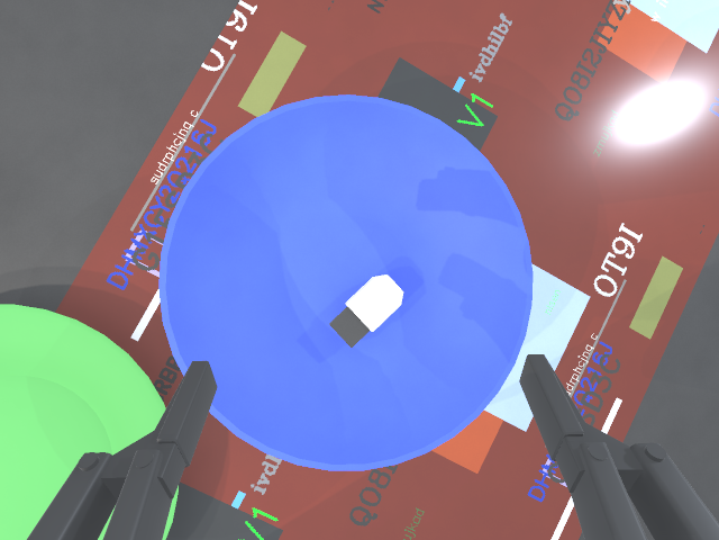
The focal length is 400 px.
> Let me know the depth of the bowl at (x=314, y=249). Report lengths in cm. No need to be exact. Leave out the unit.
23
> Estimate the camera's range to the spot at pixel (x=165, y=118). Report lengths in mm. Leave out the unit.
223
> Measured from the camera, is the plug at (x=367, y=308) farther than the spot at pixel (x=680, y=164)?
No
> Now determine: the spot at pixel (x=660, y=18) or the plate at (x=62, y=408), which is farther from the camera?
spot at pixel (x=660, y=18)
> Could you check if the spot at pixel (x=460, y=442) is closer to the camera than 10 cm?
No
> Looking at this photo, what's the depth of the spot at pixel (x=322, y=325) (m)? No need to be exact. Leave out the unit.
0.23
